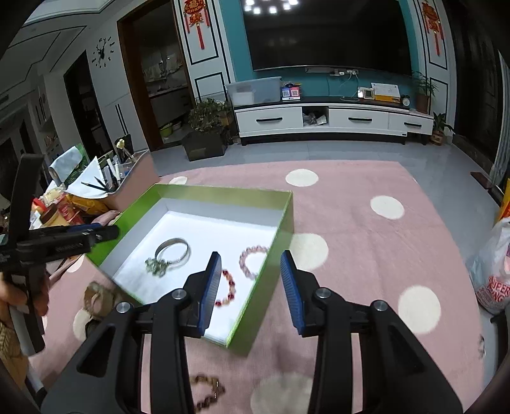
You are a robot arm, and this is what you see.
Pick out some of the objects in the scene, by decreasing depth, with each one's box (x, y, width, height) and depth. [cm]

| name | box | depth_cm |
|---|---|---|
| potted plant | [182, 98, 46, 63] | 169.1 |
| clear plastic bin | [227, 77, 54, 30] | 151.1 |
| white TV cabinet | [235, 97, 198, 48] | 143.3 |
| green box | [88, 184, 206, 171] | 31.1 |
| silver bangle | [145, 238, 46, 39] | 27.6 |
| red bead bracelet | [215, 269, 21, 38] | 22.8 |

